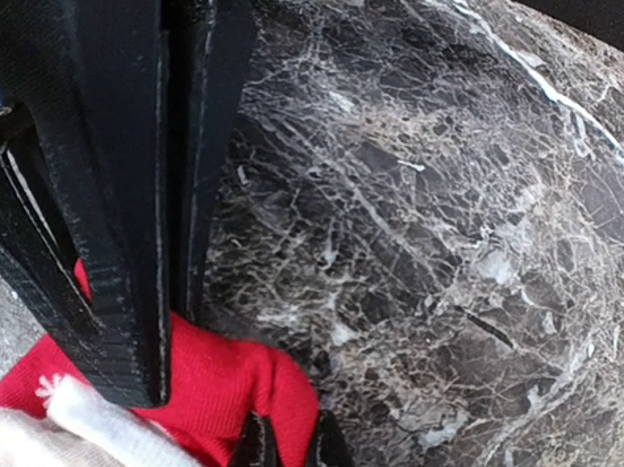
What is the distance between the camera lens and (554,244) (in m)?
0.133

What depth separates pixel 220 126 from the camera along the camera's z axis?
3.25 inches

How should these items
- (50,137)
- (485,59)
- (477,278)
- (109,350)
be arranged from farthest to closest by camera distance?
1. (485,59)
2. (477,278)
3. (109,350)
4. (50,137)

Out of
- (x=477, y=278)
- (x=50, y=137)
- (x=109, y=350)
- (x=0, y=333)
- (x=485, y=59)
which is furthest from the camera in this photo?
(x=485, y=59)

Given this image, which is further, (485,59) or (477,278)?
(485,59)

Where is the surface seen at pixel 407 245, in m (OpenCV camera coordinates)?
(0.026, 0.003, 0.123)

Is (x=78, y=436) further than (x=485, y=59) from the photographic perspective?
No

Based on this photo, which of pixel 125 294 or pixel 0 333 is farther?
pixel 0 333

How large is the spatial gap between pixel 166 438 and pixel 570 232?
0.443 feet

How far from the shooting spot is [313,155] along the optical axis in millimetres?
128

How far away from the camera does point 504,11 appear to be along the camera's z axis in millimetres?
172

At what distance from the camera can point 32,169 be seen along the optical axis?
76 mm

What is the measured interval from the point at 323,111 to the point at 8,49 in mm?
100

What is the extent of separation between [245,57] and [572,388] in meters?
0.127

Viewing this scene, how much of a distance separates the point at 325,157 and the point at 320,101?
0.065ft

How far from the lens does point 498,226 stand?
0.429 ft

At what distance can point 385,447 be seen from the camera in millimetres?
103

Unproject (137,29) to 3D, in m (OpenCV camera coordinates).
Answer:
(-0.023, -0.027, 0.053)

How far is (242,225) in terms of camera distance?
117 millimetres

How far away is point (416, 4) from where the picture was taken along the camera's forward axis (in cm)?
16.1

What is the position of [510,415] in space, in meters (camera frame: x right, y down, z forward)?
(0.056, 0.050, 0.111)

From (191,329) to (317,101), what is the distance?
0.266ft

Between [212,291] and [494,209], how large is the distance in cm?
8.7
